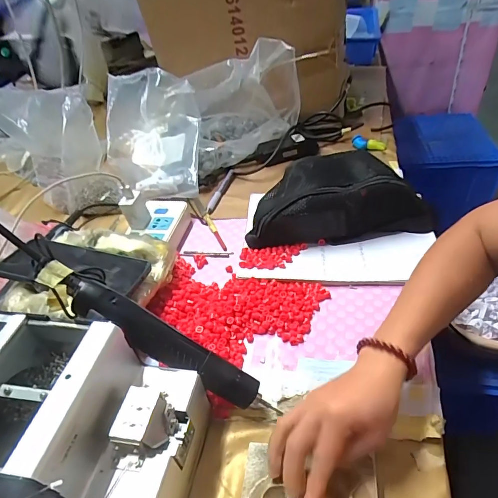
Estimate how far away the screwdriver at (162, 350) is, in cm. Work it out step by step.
Opposite edges: (64, 283), (281, 414)
Actual size across the line of sight ≈ 25.5 cm
Size in pixels = √((281 − 64)² + (414 − 283)²) = 253 px
Focal length ≈ 380 px
Depth = focal length × actual size / size in pixels = 380 × 25.5 / 253 = 38.3 cm
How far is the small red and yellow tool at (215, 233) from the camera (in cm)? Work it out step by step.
Opposite edges: (204, 214), (227, 250)
Actual size across the line of sight ≈ 7.0 cm
Size in pixels = √((227 − 204)² + (250 − 214)²) = 43 px
Depth = focal length × actual size / size in pixels = 380 × 7.0 / 43 = 61.9 cm
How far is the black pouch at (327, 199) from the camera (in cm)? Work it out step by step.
Opposite edges: (246, 233), (430, 210)
Actual size across the line of sight ≈ 28.4 cm
Size in pixels = √((430 − 246)² + (233 − 210)²) = 185 px
Depth = focal length × actual size / size in pixels = 380 × 28.4 / 185 = 58.3 cm
